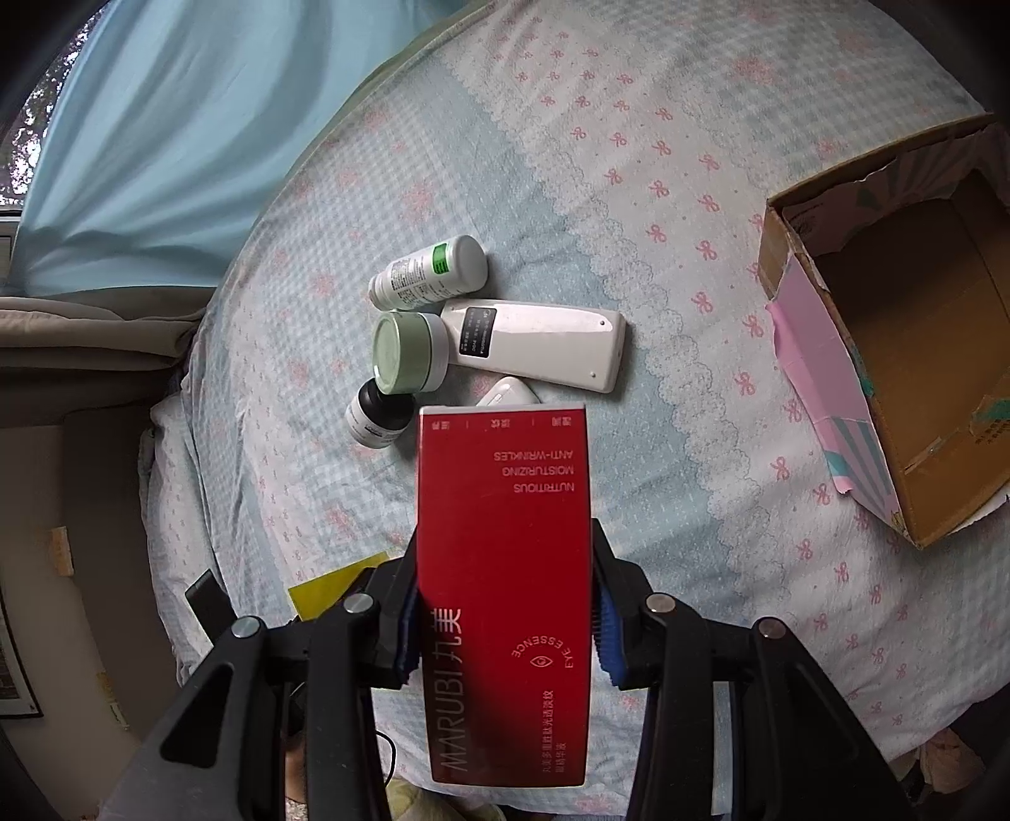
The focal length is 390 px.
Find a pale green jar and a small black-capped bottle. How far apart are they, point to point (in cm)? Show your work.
Pale green jar: at (407, 350), depth ≈ 30.6 cm
Small black-capped bottle: at (374, 420), depth ≈ 32.7 cm
Gap across the image ≈ 6.6 cm
Depth gap = 32.7 − 30.6 = 2.1 cm
Total distance = √(gap across the image² + depth gap²) = √(6.6² + 2.1²) = 6.9 cm
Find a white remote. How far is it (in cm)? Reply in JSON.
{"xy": [537, 343], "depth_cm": 29.0}
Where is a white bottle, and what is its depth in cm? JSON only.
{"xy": [429, 271], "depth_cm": 30.1}
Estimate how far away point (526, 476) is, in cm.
9.0
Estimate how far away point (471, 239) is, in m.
0.301
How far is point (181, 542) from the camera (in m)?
0.611
